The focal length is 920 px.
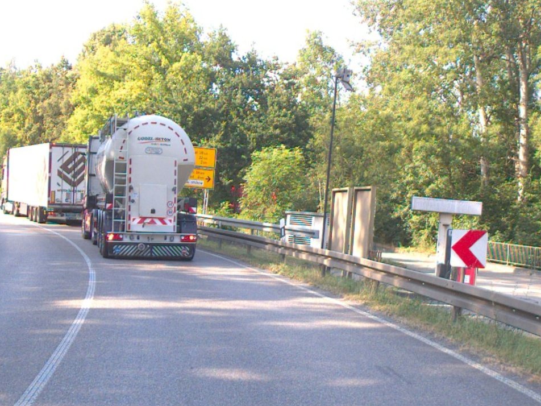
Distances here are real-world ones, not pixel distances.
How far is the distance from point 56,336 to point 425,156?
127ft

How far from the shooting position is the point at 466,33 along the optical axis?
5143 centimetres

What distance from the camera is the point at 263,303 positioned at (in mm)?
14449

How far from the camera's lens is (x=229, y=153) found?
53705 mm

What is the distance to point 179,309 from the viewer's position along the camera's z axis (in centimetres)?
1327

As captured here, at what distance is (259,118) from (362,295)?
40.5 meters

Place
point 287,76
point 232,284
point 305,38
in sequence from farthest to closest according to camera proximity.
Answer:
point 305,38 > point 287,76 > point 232,284

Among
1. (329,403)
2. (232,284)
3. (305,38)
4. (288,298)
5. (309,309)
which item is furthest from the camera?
(305,38)

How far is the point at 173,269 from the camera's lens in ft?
69.6

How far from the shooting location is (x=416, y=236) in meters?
55.0

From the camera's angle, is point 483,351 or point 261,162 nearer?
point 483,351

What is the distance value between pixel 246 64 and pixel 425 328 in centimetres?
4771

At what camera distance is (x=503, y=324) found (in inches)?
411

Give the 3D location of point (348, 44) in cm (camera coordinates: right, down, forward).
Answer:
(638, -1230, 7501)

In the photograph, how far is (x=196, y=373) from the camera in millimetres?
8357

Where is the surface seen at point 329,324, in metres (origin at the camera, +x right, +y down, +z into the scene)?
(0.77, 1.52, 12.05)

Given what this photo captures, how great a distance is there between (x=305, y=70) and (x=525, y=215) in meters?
16.9

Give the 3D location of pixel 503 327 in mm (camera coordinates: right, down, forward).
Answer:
(2627, 1340, 10363)

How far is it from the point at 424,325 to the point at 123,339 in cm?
404

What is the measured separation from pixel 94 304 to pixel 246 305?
2.31 m

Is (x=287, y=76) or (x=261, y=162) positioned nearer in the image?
(x=261, y=162)

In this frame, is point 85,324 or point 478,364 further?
point 85,324

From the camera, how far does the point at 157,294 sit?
15361mm
